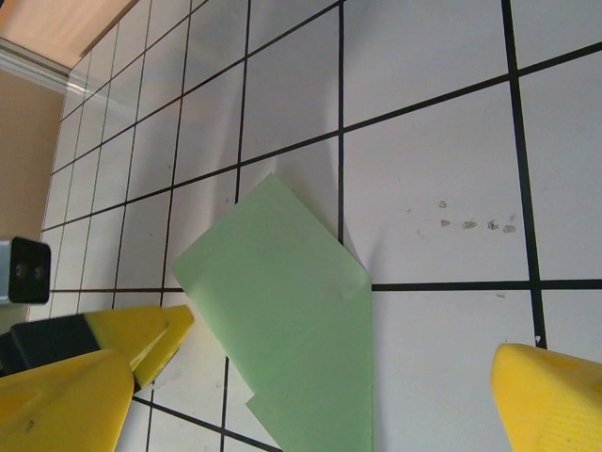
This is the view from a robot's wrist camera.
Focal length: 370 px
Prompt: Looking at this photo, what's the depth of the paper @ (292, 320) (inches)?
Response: Around 8.8 inches.

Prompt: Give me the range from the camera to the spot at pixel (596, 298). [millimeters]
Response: Its depth is about 143 millimeters.

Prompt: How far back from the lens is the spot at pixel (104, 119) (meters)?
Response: Roughly 0.520 meters.

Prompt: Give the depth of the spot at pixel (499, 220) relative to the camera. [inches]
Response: About 6.7 inches from the camera.

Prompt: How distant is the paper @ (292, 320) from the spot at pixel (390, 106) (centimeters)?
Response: ~14.0 centimeters

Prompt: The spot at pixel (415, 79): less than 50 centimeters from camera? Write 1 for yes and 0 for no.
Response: 1

